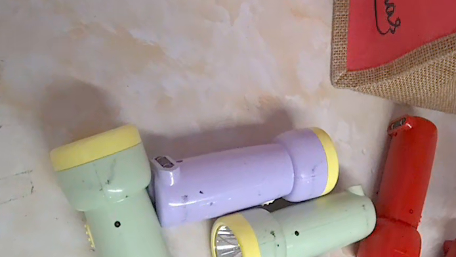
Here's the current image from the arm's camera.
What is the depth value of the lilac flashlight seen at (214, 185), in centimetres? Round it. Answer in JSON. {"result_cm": 25}
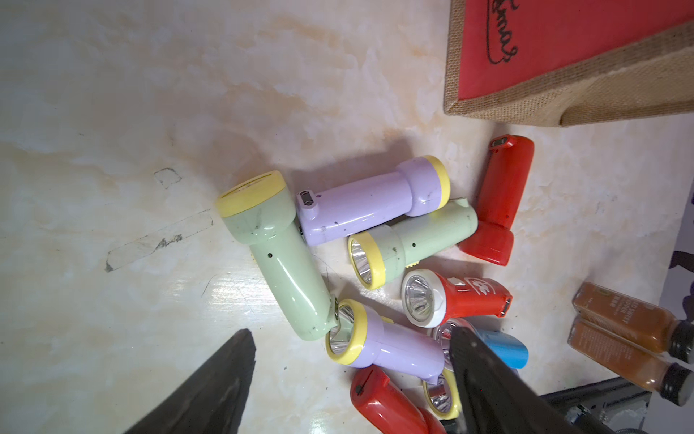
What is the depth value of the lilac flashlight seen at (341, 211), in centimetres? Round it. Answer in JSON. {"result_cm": 17}
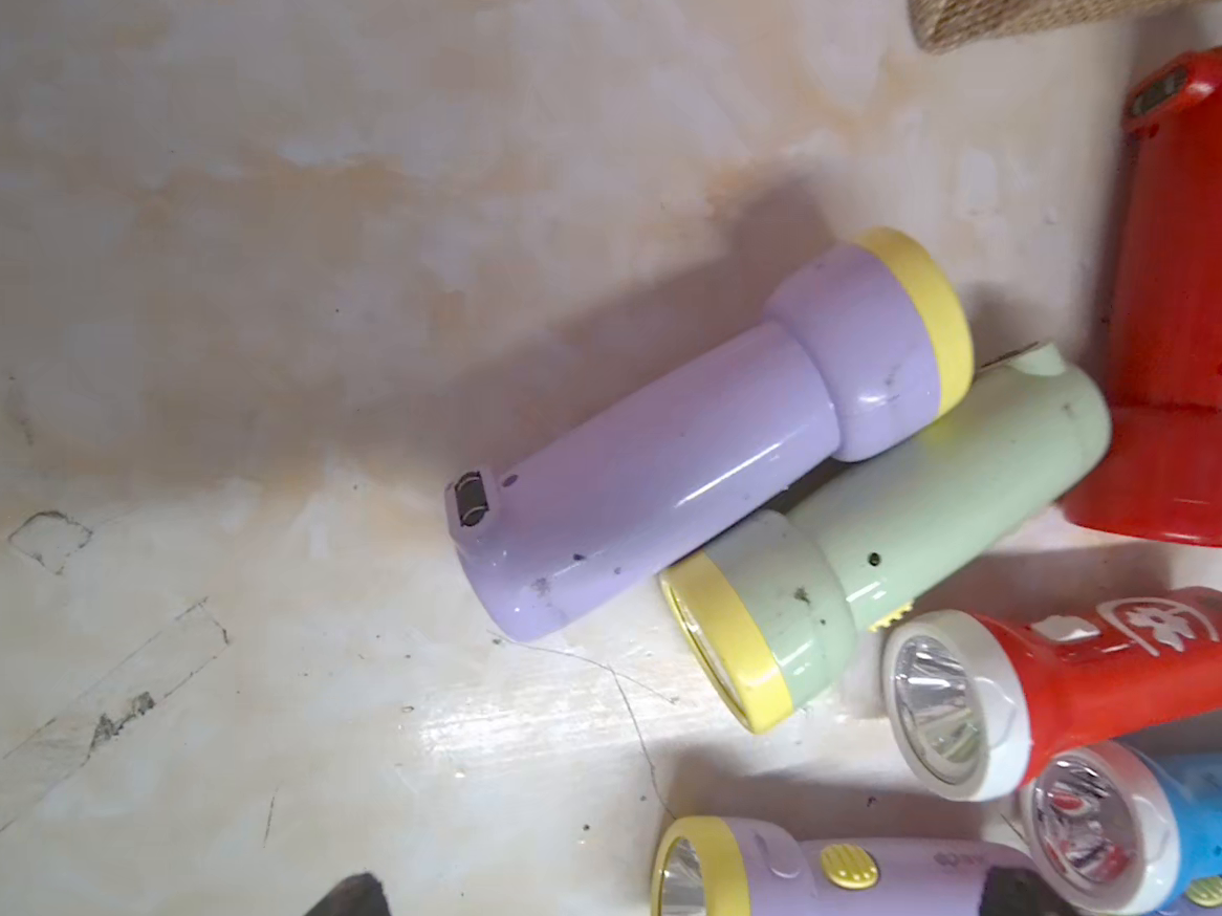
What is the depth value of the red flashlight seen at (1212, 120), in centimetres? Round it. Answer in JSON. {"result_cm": 18}
